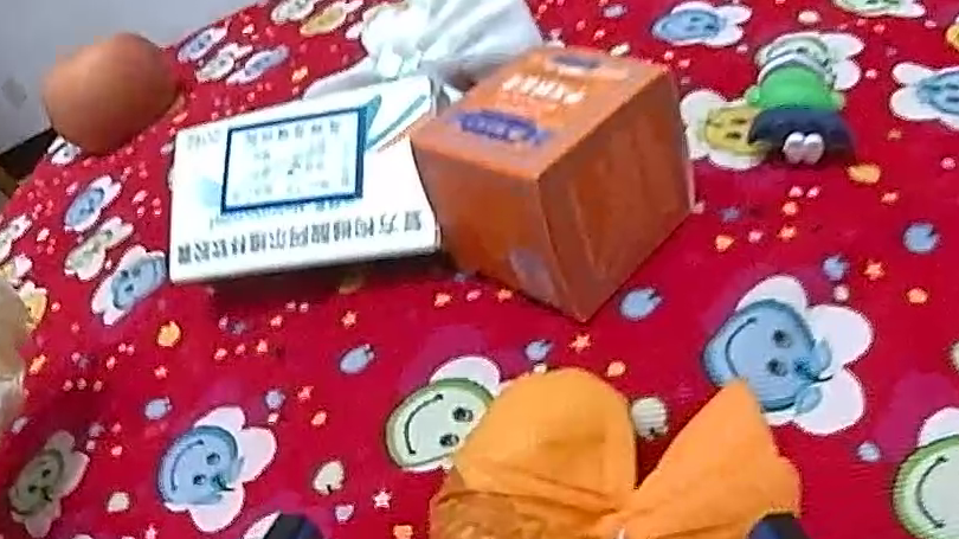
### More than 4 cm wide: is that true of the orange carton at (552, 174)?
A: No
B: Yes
B: Yes

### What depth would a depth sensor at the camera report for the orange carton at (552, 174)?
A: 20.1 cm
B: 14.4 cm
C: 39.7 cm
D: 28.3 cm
B: 14.4 cm

